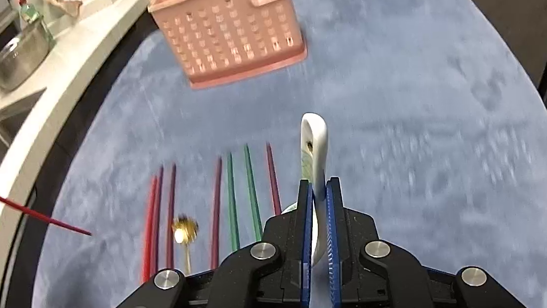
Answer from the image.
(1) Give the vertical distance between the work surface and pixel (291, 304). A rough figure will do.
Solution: Its height is 19 cm.
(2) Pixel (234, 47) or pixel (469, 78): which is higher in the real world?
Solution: It's pixel (234, 47).
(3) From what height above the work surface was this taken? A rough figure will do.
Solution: It's 26 cm up.
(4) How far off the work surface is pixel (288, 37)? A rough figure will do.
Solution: Its height is 4 cm.
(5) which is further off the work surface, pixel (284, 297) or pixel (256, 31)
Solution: Pixel (284, 297) is higher.
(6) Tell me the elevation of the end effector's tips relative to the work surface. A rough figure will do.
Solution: The drop is 15 cm.
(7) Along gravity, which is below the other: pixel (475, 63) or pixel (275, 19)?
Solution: Pixel (475, 63) is lower.
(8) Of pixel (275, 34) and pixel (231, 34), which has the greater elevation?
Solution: It's pixel (231, 34).
